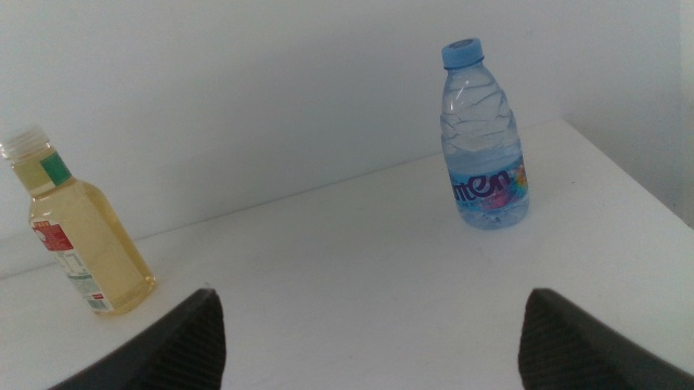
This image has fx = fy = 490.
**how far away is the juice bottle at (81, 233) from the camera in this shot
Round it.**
approx. 48 centimeters

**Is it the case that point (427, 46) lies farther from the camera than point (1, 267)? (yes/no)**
no

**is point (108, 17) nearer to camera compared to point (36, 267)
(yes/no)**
yes

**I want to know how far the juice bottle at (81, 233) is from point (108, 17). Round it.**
approx. 25 centimeters

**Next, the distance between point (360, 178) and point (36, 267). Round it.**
approx. 51 centimeters

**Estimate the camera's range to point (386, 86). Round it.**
approx. 59 centimeters

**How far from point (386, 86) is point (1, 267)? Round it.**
approx. 64 centimeters

